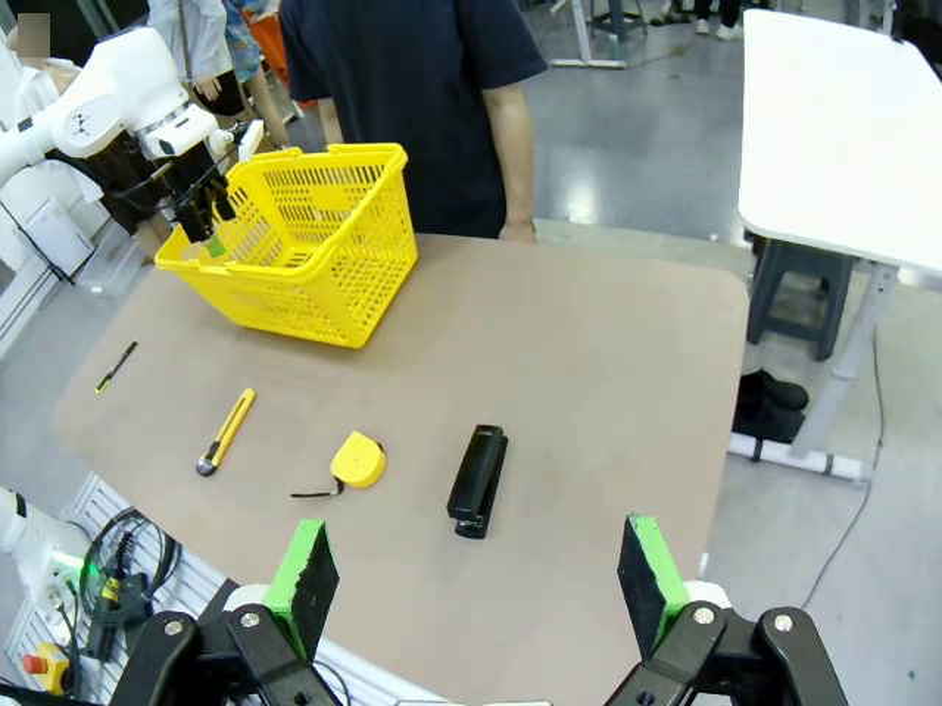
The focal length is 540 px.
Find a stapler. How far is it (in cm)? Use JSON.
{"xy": [479, 481], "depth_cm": 52.7}
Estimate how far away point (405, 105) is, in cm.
78.5
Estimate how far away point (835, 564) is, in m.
1.143
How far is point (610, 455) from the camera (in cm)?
55.4
